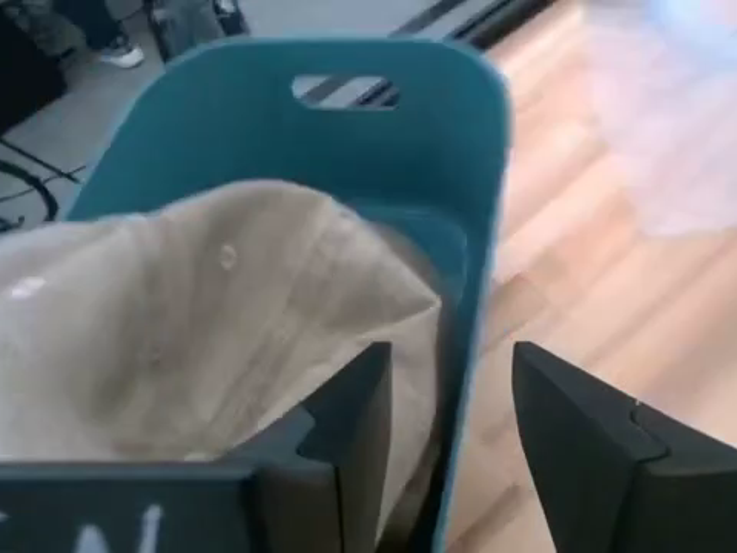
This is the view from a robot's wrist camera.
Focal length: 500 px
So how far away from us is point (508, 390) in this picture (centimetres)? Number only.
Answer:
25.4
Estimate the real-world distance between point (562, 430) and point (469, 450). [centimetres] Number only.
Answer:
18.3
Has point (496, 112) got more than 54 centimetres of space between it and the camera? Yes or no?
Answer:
No
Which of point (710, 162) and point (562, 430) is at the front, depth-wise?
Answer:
point (562, 430)
